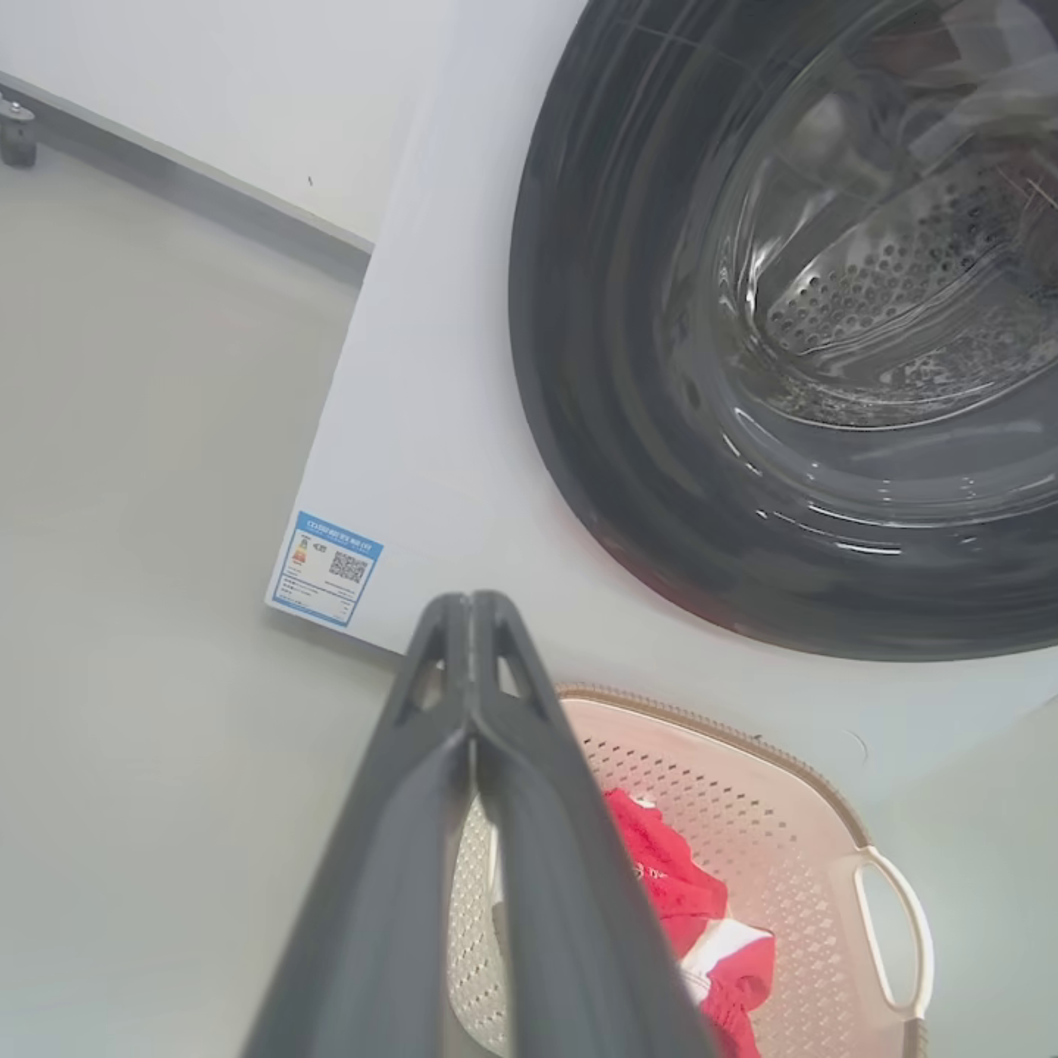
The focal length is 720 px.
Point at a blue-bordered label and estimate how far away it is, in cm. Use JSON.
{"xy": [329, 563], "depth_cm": 56.2}
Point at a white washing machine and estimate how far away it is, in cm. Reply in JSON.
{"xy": [877, 357], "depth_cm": 42.3}
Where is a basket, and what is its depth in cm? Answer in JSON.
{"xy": [767, 825], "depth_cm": 56.7}
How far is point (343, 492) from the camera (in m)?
0.515
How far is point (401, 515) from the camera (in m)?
0.522
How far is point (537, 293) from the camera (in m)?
0.379
